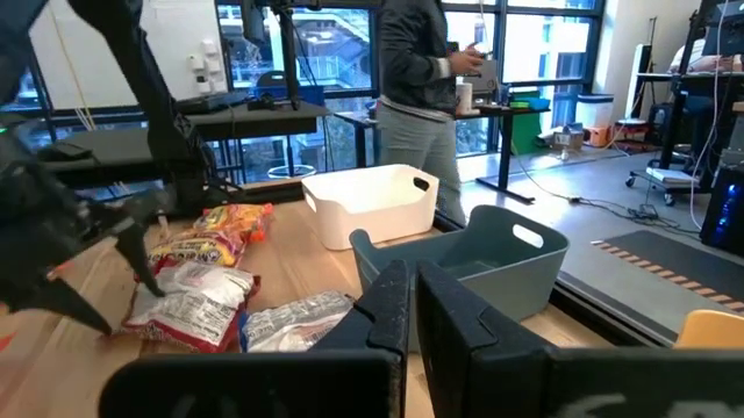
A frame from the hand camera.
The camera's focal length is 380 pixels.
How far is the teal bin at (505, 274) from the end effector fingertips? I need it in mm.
249 millimetres from the fingertips.
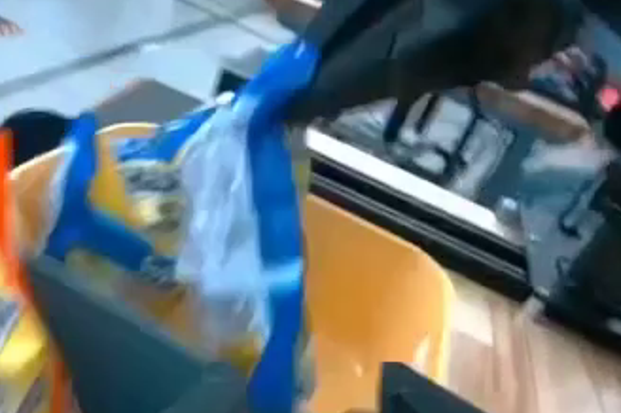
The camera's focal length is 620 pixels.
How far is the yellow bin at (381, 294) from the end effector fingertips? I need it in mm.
242 millimetres from the fingertips.
